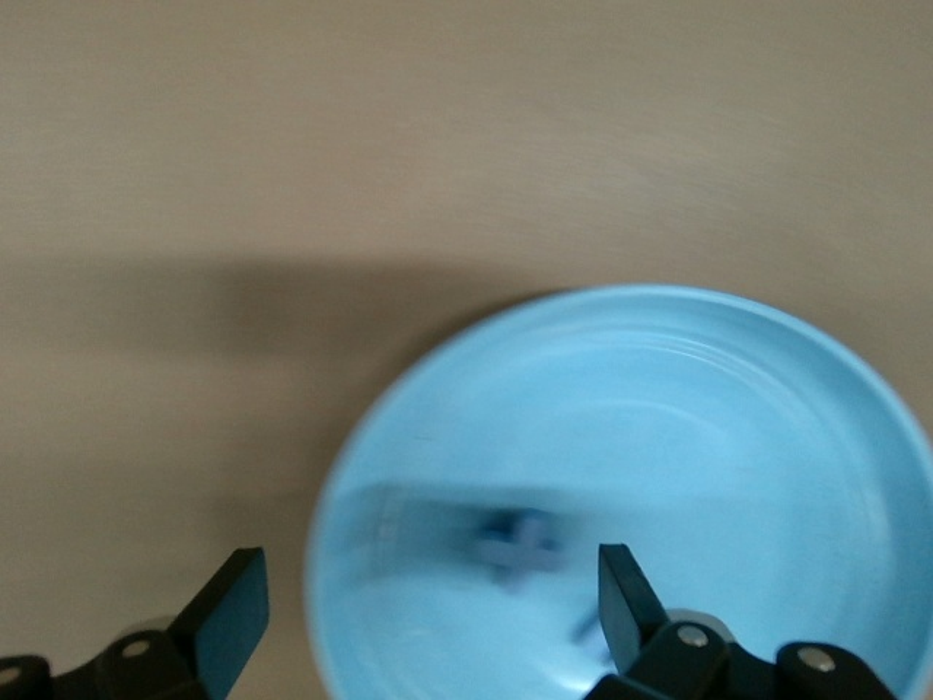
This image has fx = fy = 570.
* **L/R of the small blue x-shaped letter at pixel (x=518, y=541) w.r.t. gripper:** Right.
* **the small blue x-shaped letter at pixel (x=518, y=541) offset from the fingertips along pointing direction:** 26 millimetres.
